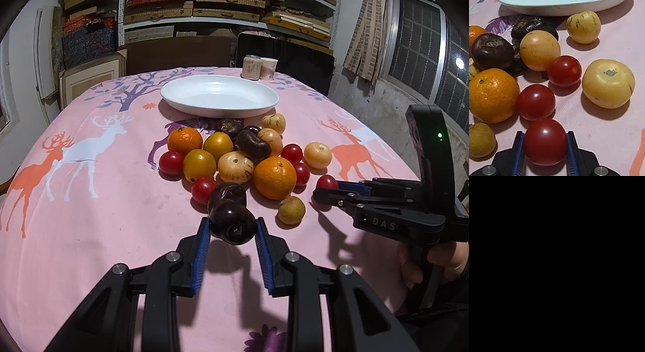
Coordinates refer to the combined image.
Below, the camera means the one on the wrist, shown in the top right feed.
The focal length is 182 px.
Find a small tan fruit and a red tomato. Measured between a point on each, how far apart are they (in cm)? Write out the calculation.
Small tan fruit: pixel (478, 140), depth ≈ 12.5 cm
Red tomato: pixel (545, 142), depth ≈ 10.6 cm
Offset in the image plane ≈ 5.0 cm
Depth offset = 12.5 − 10.6 = 1.9 cm
Distance = √(offset in the image plane² + depth offset²) = √(5.0² + 1.9²) = 5.3 cm
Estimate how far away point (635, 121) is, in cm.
13.3
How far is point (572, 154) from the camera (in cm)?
9.8
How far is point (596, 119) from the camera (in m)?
0.142
